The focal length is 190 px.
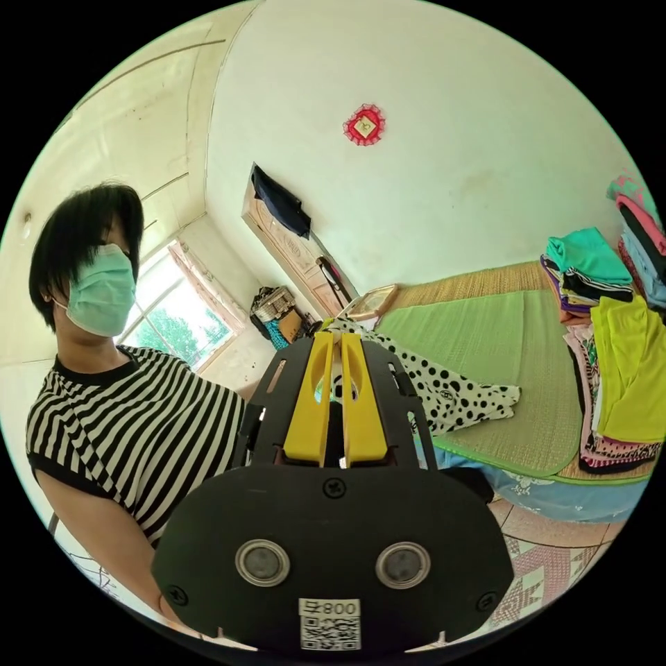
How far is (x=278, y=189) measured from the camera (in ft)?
5.456

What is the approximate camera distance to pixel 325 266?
2.117 m

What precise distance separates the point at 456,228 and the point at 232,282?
411.9cm

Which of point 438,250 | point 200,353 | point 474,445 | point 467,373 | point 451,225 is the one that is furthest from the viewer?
point 200,353

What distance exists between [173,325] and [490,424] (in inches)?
193.87

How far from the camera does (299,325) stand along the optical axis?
11.990ft

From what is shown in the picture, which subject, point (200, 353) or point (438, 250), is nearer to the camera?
point (438, 250)

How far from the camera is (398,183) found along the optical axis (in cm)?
102.5

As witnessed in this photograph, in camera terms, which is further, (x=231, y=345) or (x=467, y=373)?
(x=231, y=345)

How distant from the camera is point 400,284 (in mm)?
1704

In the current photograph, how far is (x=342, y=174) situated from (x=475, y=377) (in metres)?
1.614

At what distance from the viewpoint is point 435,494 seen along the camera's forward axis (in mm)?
41

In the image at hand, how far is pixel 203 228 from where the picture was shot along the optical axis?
11.276ft

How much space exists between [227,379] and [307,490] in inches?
177.56

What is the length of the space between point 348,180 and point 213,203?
3.352m

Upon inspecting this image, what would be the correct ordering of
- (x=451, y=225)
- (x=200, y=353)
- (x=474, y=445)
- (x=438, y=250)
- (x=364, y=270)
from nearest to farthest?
1. (x=474, y=445)
2. (x=451, y=225)
3. (x=438, y=250)
4. (x=364, y=270)
5. (x=200, y=353)

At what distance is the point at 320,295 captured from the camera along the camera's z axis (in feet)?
9.839

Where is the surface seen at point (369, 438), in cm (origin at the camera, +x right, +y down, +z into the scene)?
(1.3, 3.6, 6.3)

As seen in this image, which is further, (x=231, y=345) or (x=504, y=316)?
(x=231, y=345)

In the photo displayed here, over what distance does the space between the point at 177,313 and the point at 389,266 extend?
4.239 meters

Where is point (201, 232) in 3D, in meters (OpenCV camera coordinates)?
(-3.003, -2.349, 3.420)

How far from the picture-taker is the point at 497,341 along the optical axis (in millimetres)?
665

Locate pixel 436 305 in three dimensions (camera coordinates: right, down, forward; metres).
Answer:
(0.676, -0.207, 1.180)
